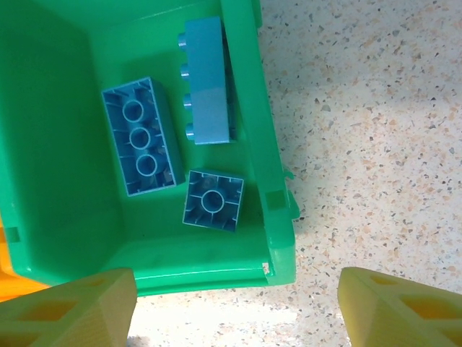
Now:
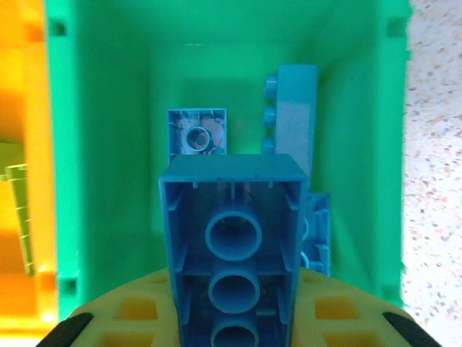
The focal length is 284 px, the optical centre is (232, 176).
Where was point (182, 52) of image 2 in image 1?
[116, 34]
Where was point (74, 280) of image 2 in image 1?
[16, 230]
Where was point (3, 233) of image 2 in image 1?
hidden
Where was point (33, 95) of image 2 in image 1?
out of view
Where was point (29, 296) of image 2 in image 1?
hidden
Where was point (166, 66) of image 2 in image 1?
[105, 49]
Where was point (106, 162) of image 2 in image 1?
[38, 134]
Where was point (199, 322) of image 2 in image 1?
on the gripper
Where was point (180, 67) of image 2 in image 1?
[117, 48]
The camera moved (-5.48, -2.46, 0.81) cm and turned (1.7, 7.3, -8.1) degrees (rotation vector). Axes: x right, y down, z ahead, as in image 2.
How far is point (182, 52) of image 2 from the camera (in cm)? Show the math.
Match in image 1: (116, 34)
Lens distortion: small
Without the rotation = (116, 34) rotated by (-1.7, -7.3, 8.1) degrees = (96, 18)
Parallax in x = 96 - 182 = -86 px
Pixels from centre = 96 - 232 = -136 px
Depth = (focal length · move right - pixels from centre · move ahead) / parallax = (284 · (-5.48) - (-136) · 0.81) / (-86) = (-1556.32 - (-110.16)) / (-86) = -1446.16 / (-86) = 16.8 cm
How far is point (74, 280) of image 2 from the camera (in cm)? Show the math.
Match in image 1: (16, 230)
Lens distortion: small
Without the rotation = (16, 230) rotated by (-1.7, -7.3, 8.1) degrees = (-56, 208)
Parallax in x = -56 - 74 = -130 px
Pixels from centre = -56 - 232 = -288 px
Depth = (focal length · move right - pixels from centre · move ahead) / parallax = (284 · (-5.48) - (-288) · 0.81) / (-130) = (-1556.32 - (-233.28)) / (-130) = -1323.04 / (-130) = 10.2 cm
